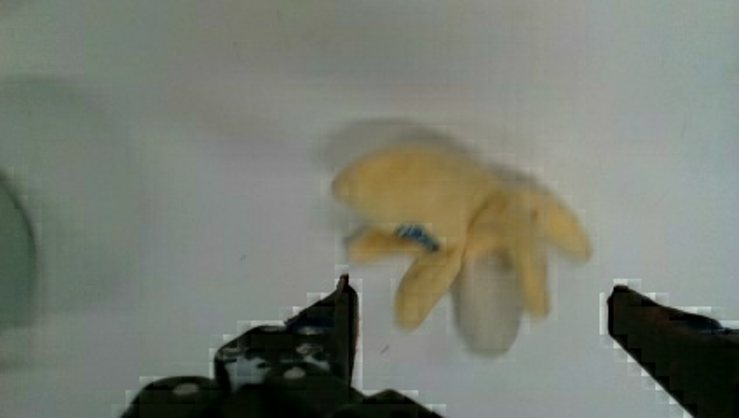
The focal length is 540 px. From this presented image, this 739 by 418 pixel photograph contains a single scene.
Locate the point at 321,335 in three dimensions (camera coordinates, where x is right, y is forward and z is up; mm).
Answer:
(-13, 121, -30)

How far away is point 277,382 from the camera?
97 millimetres

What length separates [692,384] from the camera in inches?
5.25

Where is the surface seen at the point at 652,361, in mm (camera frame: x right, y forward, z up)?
(72, 142, -42)

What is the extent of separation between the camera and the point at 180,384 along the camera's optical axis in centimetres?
9.4

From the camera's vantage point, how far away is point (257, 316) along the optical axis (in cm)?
26.6

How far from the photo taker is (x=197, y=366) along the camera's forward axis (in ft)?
0.86

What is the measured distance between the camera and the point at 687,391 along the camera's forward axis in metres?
0.14

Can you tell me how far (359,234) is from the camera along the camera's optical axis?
273 millimetres

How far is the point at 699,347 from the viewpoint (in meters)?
0.13

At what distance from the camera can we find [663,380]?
14.1 cm

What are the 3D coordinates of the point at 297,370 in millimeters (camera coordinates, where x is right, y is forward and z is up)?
(-15, 100, -31)
